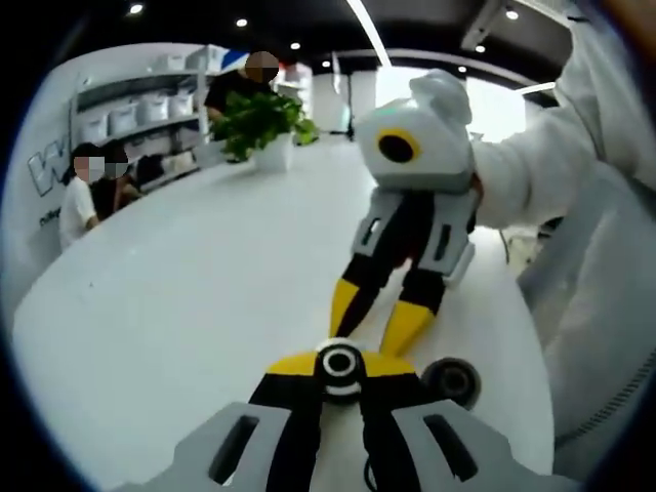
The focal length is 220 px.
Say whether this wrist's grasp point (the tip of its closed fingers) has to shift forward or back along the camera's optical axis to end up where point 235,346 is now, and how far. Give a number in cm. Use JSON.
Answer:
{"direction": "forward", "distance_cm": 2.8}

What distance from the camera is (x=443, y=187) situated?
132 mm

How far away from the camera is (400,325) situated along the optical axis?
4.78 inches

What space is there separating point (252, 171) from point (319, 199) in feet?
1.50

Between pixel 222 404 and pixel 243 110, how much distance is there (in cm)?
71.1

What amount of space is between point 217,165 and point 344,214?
1073 millimetres

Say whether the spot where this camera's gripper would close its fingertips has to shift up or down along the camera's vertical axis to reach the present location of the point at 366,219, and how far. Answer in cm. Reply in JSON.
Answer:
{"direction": "up", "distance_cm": 8.3}

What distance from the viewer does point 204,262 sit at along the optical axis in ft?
0.79

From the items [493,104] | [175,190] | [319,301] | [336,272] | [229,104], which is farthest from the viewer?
[493,104]

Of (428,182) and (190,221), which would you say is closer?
(428,182)

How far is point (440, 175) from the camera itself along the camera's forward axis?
12.3cm

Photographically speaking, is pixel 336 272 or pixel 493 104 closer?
pixel 336 272

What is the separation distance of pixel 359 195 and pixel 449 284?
342 mm

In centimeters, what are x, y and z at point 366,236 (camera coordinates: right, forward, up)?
(2.4, 16.5, 1.1)

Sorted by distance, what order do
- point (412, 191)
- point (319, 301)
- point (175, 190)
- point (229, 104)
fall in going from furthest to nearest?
point (175, 190)
point (229, 104)
point (319, 301)
point (412, 191)

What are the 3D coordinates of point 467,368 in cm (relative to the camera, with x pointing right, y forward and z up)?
(8.2, 10.1, -7.3)

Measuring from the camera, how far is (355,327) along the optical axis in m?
0.15

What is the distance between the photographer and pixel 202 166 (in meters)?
1.00

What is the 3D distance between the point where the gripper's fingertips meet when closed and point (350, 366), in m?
0.01

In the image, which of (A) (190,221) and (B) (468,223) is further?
(A) (190,221)

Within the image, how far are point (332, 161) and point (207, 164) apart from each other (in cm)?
75.6

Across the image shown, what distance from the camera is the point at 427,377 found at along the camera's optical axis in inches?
4.08

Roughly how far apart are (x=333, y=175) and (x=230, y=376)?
1.832 ft

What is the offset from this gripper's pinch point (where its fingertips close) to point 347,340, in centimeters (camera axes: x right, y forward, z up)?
(0.5, 1.8, 0.0)

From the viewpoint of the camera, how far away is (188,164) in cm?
184.5

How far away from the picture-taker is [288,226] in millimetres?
317

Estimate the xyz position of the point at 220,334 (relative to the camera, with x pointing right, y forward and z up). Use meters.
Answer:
(-0.093, 0.152, -0.069)
